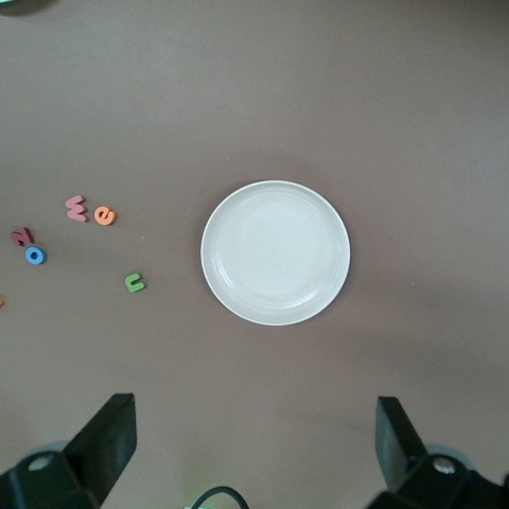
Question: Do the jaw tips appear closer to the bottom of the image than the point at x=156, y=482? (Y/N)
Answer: N

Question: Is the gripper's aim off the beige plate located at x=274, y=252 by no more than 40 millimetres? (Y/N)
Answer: Y

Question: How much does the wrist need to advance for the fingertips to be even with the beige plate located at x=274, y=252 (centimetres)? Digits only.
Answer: 40.7

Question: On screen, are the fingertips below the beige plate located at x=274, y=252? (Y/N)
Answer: Y

